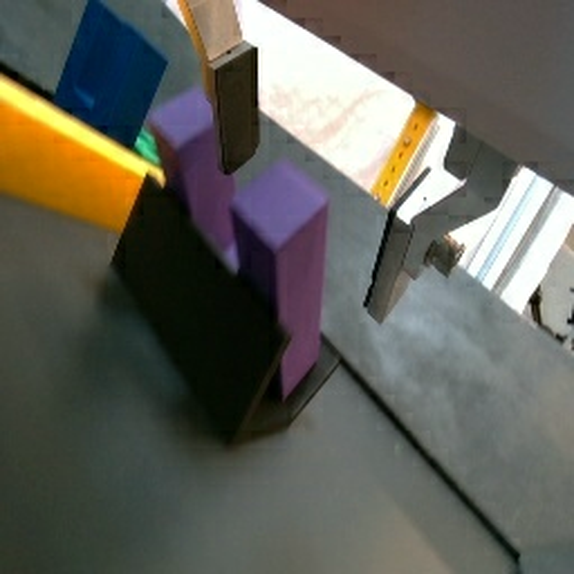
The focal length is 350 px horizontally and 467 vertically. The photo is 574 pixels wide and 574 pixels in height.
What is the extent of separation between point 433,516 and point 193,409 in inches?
7.40

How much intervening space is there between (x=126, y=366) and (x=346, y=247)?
1.140 ft

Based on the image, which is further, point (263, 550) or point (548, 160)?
point (263, 550)

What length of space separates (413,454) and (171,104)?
0.963ft

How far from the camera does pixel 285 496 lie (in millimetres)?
161

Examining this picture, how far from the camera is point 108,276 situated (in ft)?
0.662

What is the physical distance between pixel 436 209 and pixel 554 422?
35.5cm

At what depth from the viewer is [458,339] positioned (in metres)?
0.390

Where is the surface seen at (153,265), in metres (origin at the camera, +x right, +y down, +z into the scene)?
(-0.071, -0.010, 0.195)

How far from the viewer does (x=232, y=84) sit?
0.139m

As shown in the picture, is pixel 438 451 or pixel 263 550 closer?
pixel 263 550

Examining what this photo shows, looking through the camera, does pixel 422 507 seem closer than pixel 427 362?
Yes

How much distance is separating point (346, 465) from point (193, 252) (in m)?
0.135

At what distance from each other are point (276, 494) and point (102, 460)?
76 millimetres

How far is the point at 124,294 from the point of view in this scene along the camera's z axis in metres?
0.198

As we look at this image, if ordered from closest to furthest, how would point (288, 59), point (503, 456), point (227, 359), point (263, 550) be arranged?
point (263, 550) < point (227, 359) < point (503, 456) < point (288, 59)

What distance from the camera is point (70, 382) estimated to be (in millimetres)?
129

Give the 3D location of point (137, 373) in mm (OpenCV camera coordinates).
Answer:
(-64, 28, 157)

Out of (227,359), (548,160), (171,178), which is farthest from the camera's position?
(171,178)

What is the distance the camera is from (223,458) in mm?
152

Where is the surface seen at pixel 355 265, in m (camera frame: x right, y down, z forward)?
(0.095, -0.022, 0.443)

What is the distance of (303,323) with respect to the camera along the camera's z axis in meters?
0.181

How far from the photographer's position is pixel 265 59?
0.741 meters
